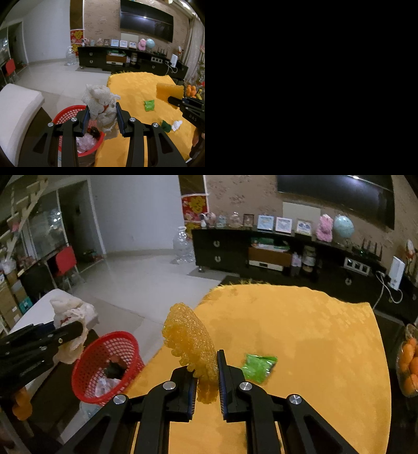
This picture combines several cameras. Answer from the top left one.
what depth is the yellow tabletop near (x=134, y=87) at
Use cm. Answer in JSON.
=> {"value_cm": 43.4}
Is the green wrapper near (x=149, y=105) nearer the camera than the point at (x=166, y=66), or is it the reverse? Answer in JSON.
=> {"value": "green wrapper near (x=149, y=105)"}
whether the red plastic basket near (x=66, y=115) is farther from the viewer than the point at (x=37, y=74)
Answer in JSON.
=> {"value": false}
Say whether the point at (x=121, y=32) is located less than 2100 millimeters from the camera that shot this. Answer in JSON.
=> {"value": true}
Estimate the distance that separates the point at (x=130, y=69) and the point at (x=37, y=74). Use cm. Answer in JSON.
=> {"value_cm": 205.3}
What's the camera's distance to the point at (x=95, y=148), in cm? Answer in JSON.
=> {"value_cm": 17.3}
